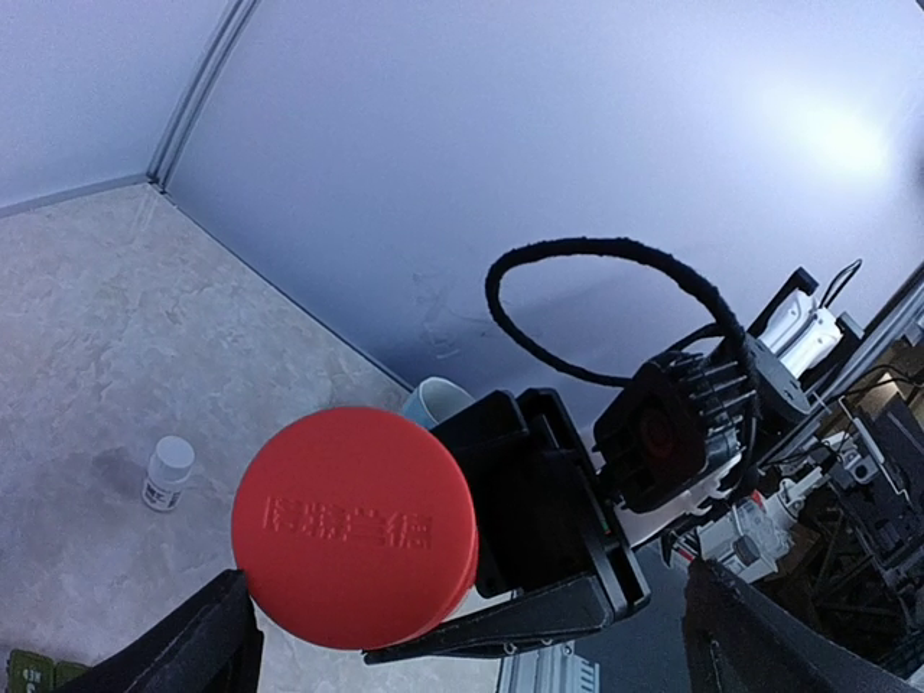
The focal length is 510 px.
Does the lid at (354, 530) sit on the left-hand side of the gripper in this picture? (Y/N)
Y
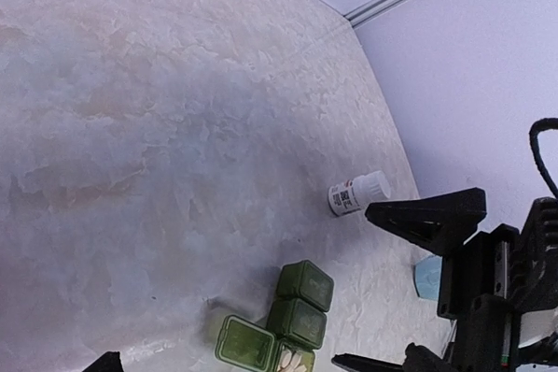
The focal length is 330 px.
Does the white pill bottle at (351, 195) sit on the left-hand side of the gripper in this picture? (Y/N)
N
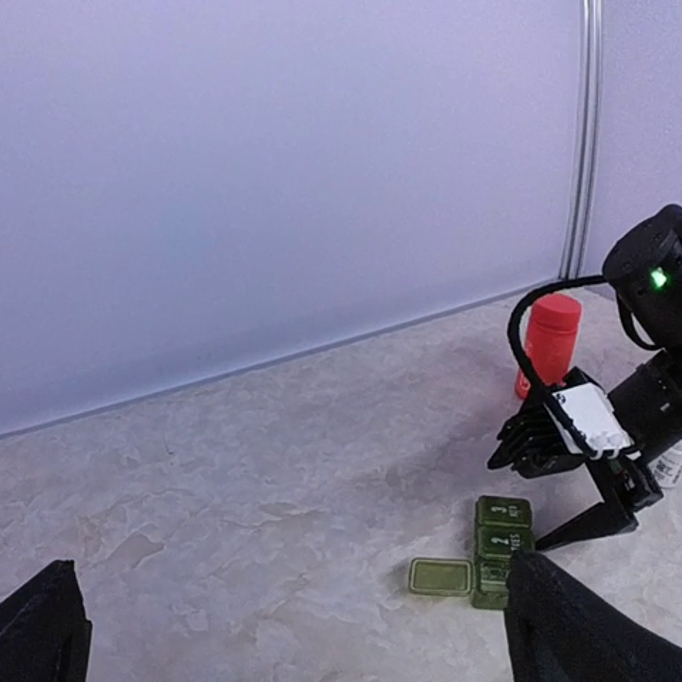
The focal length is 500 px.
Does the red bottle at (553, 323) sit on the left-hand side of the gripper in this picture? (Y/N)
N
